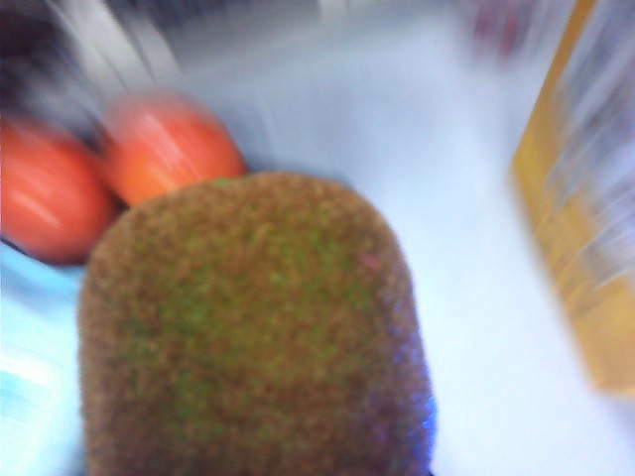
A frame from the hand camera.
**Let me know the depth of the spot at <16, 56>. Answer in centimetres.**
~36.7 centimetres

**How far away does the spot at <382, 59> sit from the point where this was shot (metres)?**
~0.362 metres

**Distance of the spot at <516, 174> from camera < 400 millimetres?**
Yes

